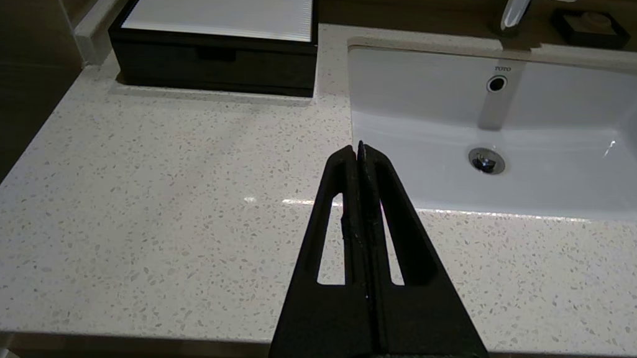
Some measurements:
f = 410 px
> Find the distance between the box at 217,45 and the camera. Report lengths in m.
0.418 meters
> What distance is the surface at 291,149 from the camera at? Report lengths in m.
0.411 meters
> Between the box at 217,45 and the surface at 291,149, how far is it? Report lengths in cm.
13.3 centimeters
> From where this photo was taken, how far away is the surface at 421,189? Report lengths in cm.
57.9 centimeters
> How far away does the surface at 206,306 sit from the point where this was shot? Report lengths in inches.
11.8 inches
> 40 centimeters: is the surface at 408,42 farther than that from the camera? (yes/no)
Yes
